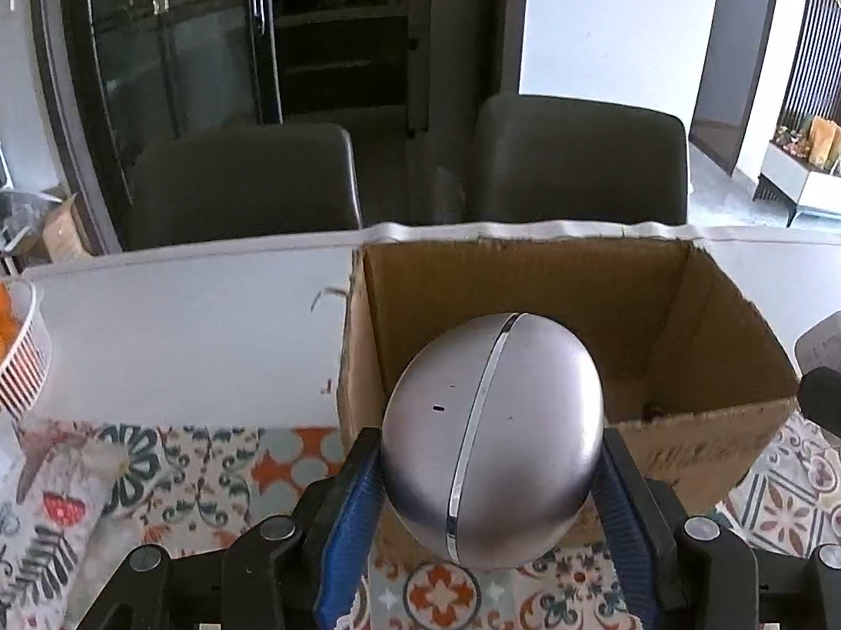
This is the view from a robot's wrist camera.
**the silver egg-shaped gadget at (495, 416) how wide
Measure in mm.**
About 50 mm.

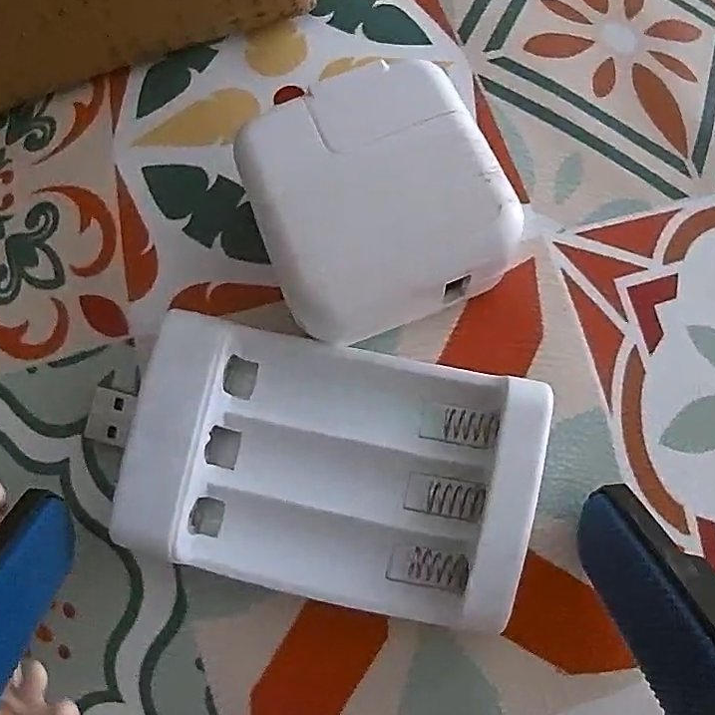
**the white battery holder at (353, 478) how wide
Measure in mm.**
About 46 mm.

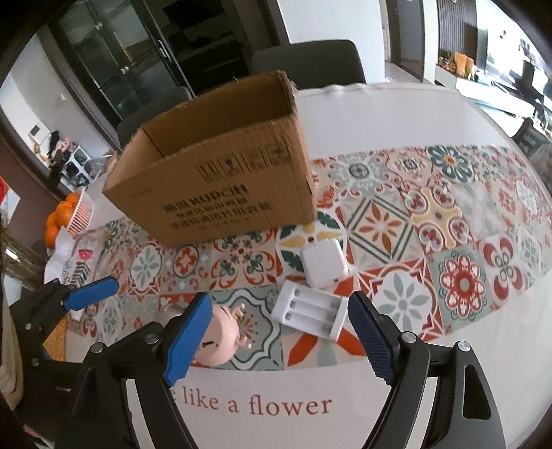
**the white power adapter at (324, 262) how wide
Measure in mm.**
About 43 mm.

